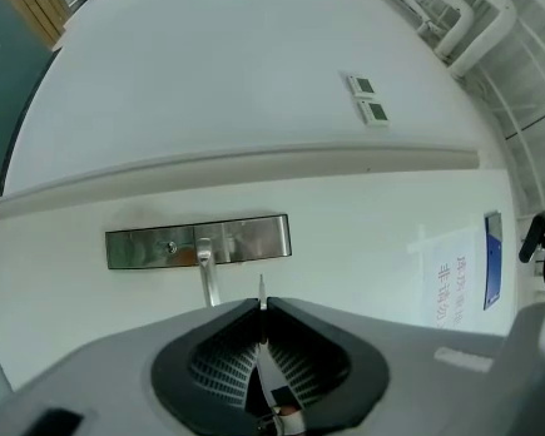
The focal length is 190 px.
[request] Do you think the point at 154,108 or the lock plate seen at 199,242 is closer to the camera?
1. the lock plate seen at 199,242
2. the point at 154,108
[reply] 1. the lock plate seen at 199,242
